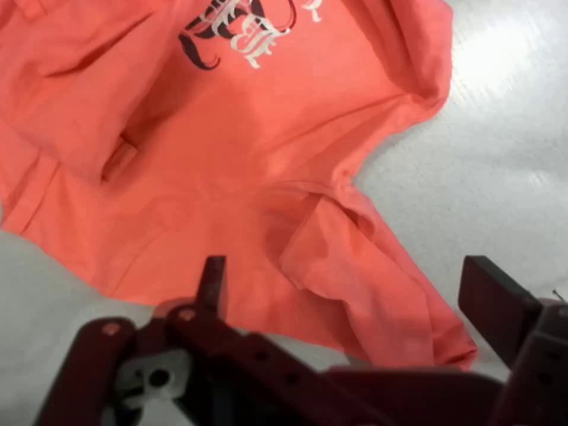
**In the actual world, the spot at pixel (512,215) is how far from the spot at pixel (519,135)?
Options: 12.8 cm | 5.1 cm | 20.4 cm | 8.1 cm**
5.1 cm

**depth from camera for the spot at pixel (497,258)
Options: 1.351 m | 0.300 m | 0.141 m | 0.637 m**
0.300 m

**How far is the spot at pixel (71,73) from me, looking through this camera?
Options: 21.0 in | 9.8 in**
9.8 in

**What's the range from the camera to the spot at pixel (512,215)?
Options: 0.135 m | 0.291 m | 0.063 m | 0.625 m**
0.291 m

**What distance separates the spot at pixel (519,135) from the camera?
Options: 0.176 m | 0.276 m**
0.276 m

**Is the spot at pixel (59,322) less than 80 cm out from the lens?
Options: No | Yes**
Yes

